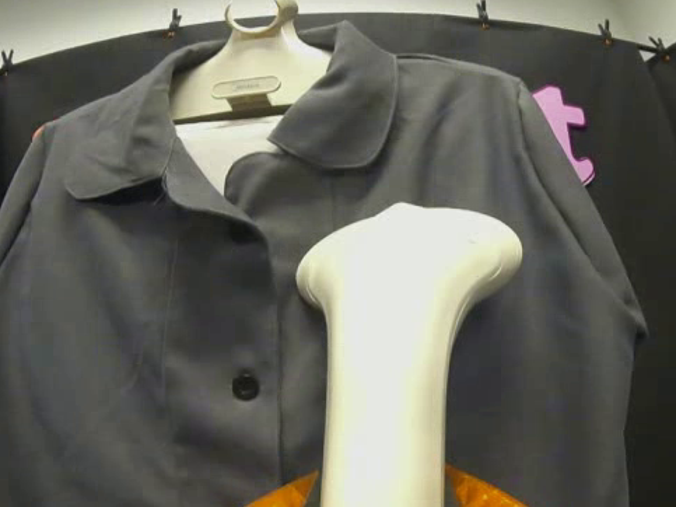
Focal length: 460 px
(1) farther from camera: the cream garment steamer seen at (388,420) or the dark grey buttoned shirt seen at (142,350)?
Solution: The dark grey buttoned shirt
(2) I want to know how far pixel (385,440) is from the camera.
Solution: 111 mm
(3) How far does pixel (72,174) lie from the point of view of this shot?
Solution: 287 mm
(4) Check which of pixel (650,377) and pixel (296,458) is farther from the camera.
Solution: Pixel (650,377)
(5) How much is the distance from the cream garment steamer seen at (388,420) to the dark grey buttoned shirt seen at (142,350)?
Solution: 185 mm
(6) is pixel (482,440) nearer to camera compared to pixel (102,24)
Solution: Yes
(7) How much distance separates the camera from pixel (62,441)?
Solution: 231 mm
